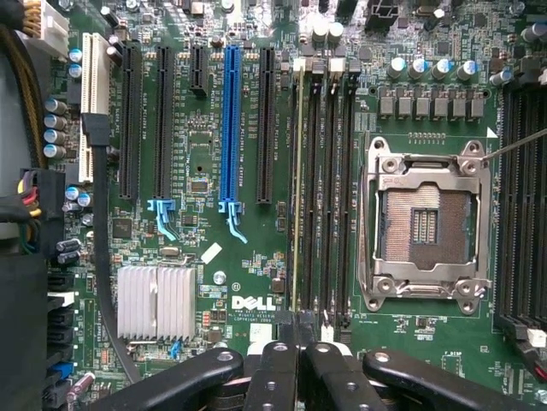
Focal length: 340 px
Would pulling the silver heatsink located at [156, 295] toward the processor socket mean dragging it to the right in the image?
Yes.
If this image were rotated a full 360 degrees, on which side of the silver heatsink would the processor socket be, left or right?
Right.
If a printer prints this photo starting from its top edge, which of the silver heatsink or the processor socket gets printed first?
The processor socket.
